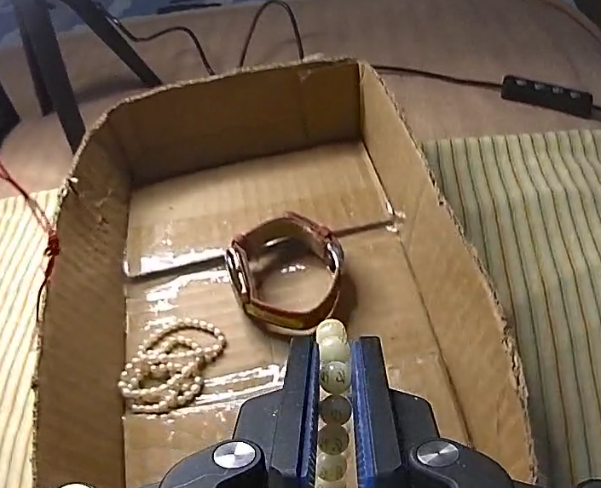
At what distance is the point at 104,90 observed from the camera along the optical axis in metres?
0.438

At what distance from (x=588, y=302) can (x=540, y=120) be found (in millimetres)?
154

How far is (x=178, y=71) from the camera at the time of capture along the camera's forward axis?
1.440 ft

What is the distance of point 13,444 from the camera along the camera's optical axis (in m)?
0.234

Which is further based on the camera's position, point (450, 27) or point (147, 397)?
point (450, 27)

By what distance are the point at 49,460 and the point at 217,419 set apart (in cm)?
8.1

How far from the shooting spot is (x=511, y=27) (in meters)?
0.420

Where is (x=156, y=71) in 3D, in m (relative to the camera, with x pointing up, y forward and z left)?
(0.153, 0.443, 0.132)

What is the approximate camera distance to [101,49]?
0.487 m

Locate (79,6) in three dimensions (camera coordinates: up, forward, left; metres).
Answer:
(0.177, 0.344, 0.170)

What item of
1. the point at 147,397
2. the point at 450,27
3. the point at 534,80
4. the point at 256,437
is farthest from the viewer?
the point at 450,27

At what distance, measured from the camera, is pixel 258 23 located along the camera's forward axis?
0.468 metres

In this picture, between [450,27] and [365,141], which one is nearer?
[365,141]

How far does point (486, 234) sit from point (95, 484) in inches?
9.07

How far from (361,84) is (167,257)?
0.497ft

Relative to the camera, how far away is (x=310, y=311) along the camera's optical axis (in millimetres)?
239

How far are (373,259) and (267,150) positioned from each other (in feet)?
0.352

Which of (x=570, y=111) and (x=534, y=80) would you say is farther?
(x=534, y=80)

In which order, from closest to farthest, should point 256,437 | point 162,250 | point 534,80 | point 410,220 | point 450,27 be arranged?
1. point 256,437
2. point 410,220
3. point 162,250
4. point 534,80
5. point 450,27

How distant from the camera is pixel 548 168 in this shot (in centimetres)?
29.6

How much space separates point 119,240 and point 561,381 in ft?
0.814

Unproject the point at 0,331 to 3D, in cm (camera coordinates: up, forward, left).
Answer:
(-5.5, 28.1, 18.4)

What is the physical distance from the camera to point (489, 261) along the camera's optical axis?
0.262m
